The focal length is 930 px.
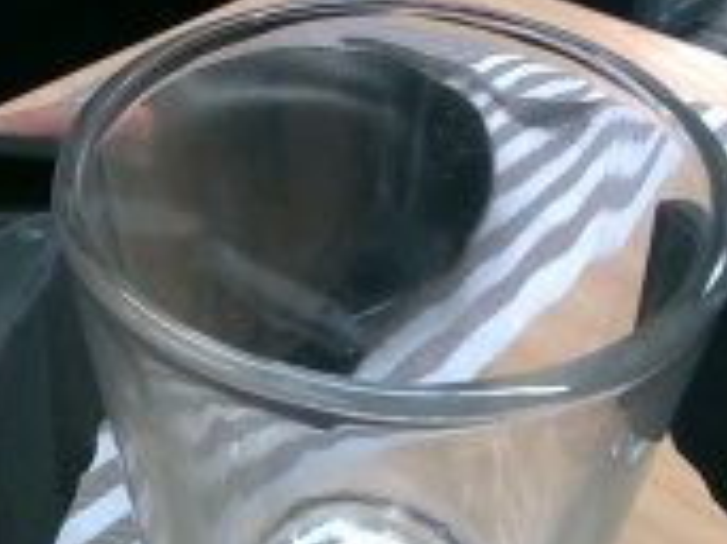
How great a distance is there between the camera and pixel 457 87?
117 mm

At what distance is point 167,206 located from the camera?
0.354 feet

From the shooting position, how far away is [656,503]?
0.31m

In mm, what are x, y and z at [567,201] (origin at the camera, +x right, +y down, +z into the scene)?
(25, -9, 118)

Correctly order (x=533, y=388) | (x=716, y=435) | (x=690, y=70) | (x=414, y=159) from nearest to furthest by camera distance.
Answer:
(x=533, y=388), (x=716, y=435), (x=414, y=159), (x=690, y=70)

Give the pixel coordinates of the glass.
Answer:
(393,405)

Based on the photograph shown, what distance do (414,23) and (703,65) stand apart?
0.45 meters

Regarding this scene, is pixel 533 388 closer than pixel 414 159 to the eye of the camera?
Yes

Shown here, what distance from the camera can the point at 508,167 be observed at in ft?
0.40

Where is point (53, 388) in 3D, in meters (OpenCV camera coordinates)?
(-0.029, 0.011, 0.085)

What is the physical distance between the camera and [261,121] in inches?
4.64

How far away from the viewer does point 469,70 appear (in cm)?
11.5

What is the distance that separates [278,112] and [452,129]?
23 millimetres

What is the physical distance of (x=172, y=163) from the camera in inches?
4.13

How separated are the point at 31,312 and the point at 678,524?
267 millimetres

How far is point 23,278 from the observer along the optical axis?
0.08 m
